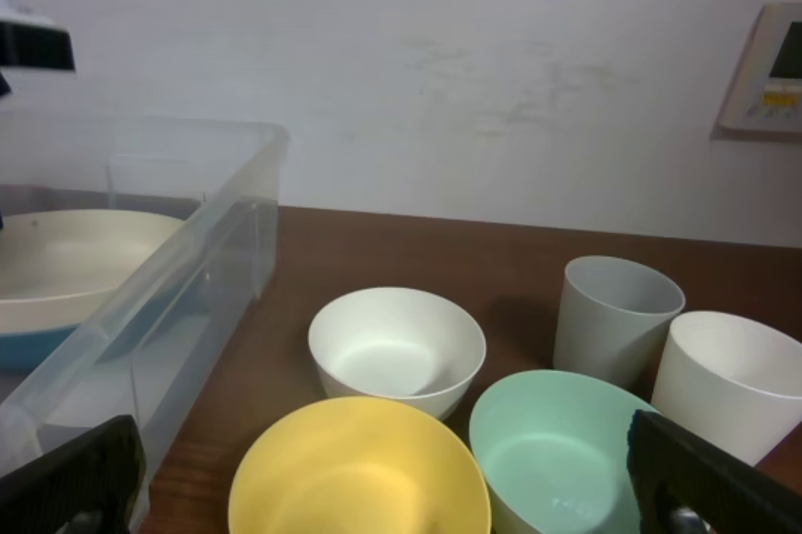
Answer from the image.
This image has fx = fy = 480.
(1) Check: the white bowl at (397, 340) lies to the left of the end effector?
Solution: Nope
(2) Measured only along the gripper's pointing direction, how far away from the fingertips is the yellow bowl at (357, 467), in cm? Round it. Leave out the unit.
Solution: 13
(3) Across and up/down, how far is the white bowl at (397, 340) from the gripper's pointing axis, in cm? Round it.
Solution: 2 right, 14 down
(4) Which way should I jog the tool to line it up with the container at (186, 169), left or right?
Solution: left
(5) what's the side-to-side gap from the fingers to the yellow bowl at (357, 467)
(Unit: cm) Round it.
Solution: 1 left
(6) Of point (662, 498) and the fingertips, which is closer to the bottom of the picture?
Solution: Point (662, 498)
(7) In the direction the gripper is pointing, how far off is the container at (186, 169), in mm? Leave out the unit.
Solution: 385
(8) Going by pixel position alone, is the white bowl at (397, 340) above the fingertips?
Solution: Yep
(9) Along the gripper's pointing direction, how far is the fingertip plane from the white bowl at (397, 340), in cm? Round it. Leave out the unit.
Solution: 25
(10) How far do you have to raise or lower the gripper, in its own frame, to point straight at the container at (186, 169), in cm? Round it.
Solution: 4 down
